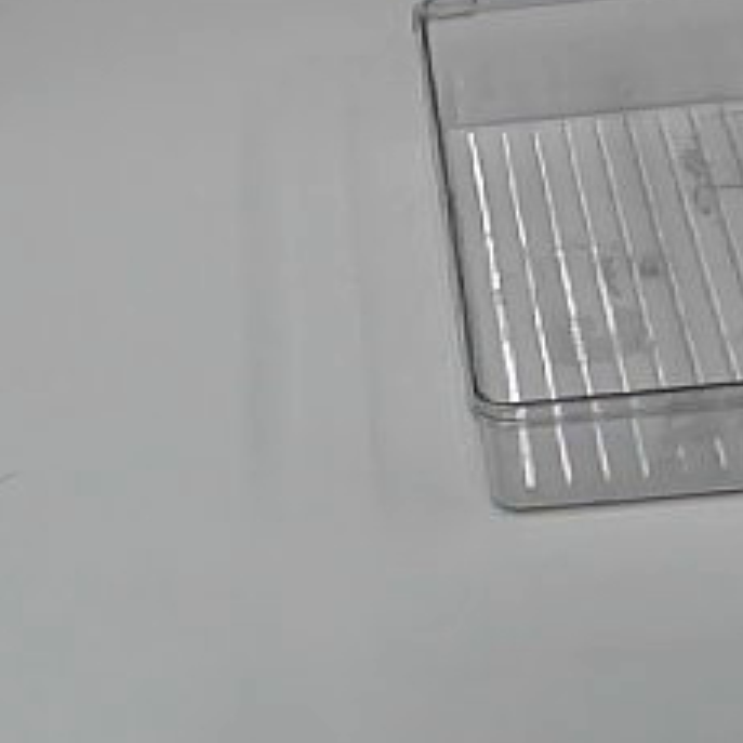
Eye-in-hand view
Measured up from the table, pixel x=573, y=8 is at 0.040 metres.
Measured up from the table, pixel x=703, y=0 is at 0.039 metres.
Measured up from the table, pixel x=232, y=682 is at 0.000 metres.
